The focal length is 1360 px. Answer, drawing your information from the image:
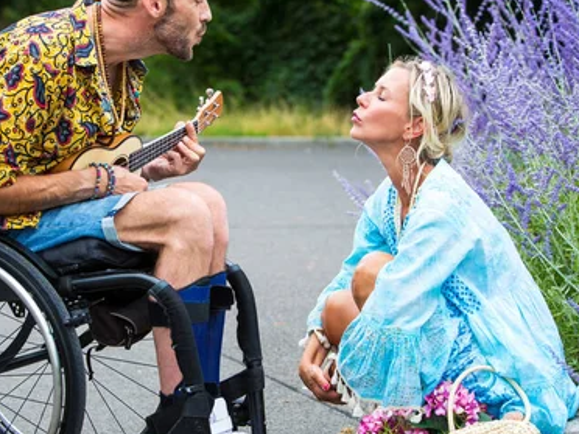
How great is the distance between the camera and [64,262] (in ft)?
11.5

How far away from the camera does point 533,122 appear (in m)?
4.53

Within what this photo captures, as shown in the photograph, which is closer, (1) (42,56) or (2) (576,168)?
(1) (42,56)

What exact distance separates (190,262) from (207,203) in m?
0.23

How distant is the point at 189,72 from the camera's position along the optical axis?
1976 centimetres

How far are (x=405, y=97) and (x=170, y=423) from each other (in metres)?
1.15

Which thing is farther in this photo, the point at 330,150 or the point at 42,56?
the point at 330,150

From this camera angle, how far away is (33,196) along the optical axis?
3538 millimetres

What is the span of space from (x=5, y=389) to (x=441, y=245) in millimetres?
2030

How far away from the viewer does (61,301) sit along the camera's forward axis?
332cm

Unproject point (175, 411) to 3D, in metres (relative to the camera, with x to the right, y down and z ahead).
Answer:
(-0.29, 0.49, 3.45)

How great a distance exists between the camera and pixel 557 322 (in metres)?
4.20

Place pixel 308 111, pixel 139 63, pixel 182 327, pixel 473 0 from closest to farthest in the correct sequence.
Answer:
pixel 182 327 → pixel 139 63 → pixel 473 0 → pixel 308 111

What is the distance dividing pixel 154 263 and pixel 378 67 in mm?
12559

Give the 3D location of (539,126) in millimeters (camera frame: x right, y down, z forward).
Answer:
(819, -296, 4496)

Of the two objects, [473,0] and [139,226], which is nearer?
[139,226]

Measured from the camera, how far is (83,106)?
365 cm

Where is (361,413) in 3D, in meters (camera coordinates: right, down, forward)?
(0.20, 0.55, 3.85)

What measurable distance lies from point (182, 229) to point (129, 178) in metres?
0.27

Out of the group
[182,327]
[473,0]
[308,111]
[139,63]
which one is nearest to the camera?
[182,327]

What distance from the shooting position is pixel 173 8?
3.73m

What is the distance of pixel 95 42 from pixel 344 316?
1050mm

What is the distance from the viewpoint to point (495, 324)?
3.71 meters
